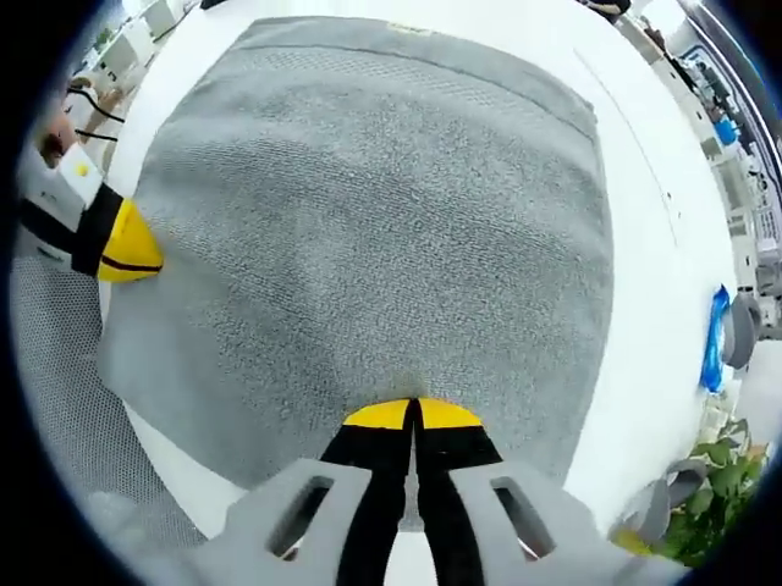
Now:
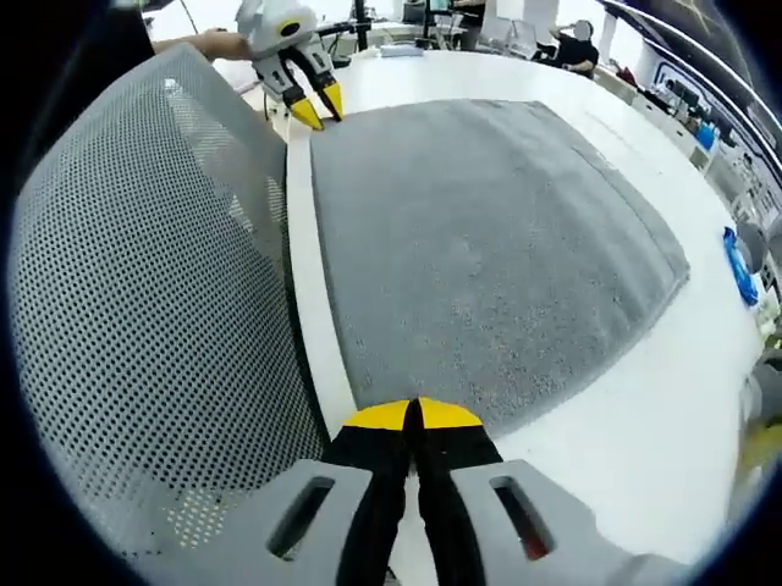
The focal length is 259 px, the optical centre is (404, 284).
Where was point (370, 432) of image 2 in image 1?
on the gripper
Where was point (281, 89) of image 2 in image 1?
moved
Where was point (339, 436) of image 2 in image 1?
on the gripper
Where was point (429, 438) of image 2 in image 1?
on the gripper
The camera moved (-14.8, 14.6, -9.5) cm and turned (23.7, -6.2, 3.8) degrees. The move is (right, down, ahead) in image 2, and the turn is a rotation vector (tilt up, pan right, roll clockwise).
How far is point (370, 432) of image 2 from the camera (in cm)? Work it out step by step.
In image 1: it moves with the camera, so can't triangulate
Depth: about 7.7 cm
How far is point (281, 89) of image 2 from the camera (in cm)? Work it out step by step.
In image 1: it moved, so can't triangulate
Depth: about 20.5 cm
